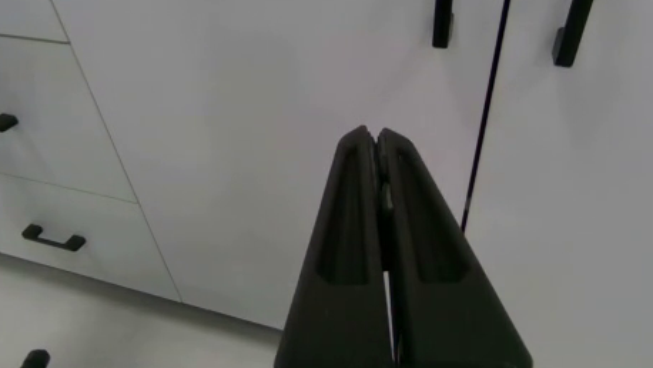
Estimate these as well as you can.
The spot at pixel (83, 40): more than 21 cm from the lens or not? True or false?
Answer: true
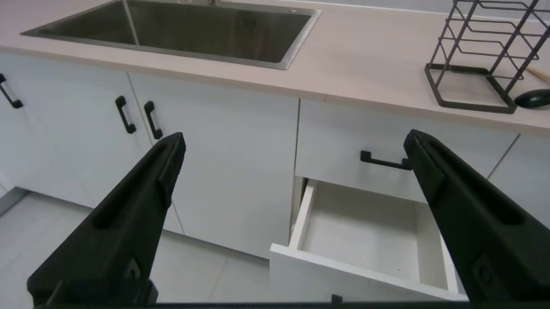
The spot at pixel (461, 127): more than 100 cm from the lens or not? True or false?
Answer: false
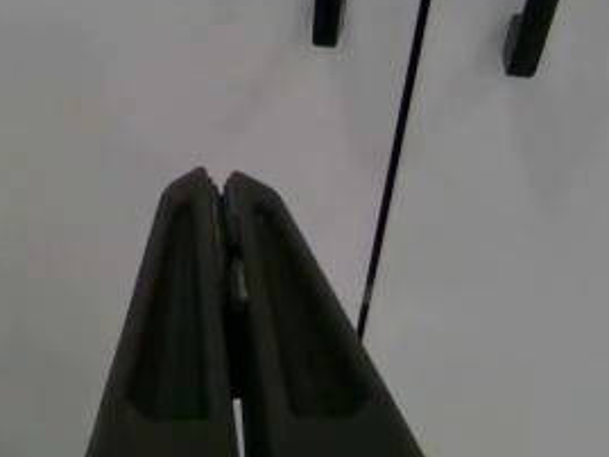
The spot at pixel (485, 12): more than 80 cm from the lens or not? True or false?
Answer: false
